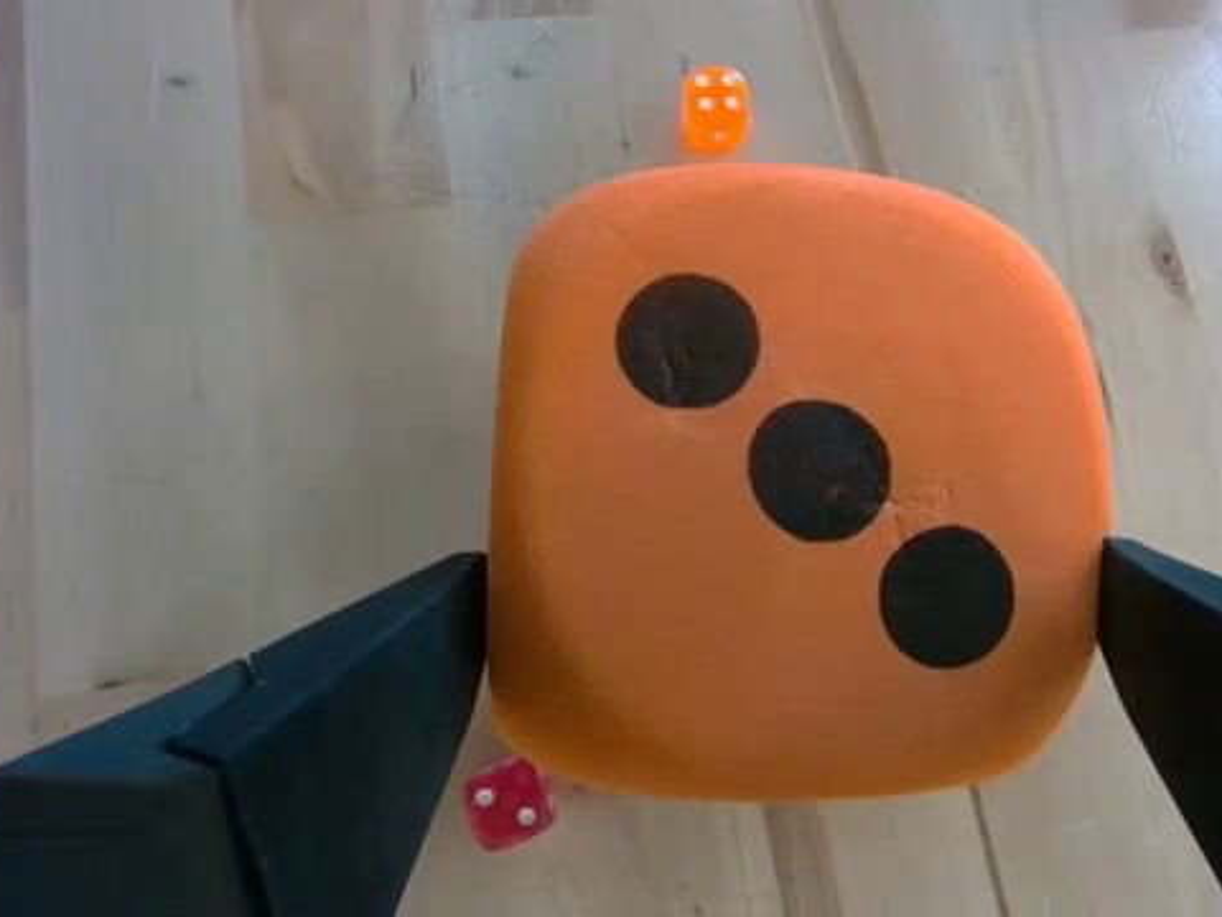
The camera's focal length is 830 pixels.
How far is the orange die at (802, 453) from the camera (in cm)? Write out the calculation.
True span ≈ 7.8 cm
Edge pixels: (787, 798), (815, 170)
Span in the image = √((815 − 787)² + (798 − 170)²) = 629 px
Depth = focal length × true span / span in the image = 830 × 7.8 / 629 = 10.3 cm
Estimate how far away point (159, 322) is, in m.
0.174
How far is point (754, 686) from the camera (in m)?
0.096
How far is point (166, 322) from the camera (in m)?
0.174
